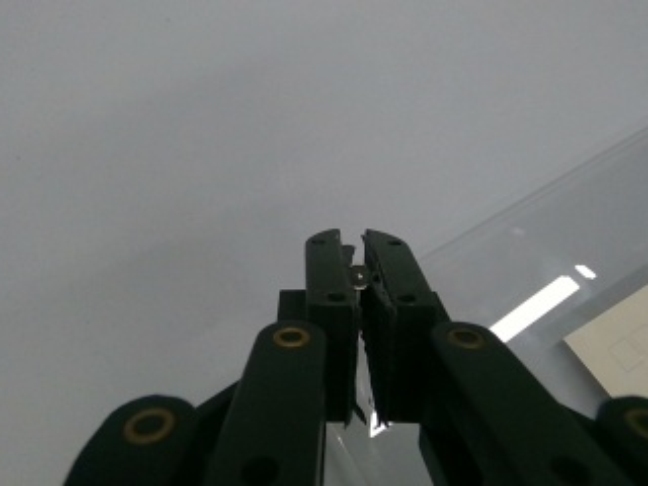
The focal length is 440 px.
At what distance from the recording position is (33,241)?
15.3 cm

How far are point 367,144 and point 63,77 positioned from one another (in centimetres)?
13.3

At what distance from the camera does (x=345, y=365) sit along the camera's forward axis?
0.081 metres

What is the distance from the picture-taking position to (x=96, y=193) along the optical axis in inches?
6.40

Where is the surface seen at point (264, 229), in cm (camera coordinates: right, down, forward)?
(-2.2, -0.5, 16.3)

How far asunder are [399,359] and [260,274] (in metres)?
0.086

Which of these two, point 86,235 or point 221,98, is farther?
point 221,98

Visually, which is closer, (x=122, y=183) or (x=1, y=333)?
(x=1, y=333)

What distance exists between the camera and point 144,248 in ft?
0.511

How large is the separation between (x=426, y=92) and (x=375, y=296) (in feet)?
0.448

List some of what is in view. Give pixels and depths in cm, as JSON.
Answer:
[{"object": "sheet", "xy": [610, 193], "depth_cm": 18.3}]

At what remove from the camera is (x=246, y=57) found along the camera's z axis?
0.639 feet

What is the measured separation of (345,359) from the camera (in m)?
0.081

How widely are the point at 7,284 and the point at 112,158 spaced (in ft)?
0.193

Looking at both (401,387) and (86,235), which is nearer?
(401,387)

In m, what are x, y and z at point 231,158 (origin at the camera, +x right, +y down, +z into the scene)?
(-0.037, -0.034, 0.174)

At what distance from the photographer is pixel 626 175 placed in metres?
0.188

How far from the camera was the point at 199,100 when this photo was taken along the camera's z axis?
183 millimetres
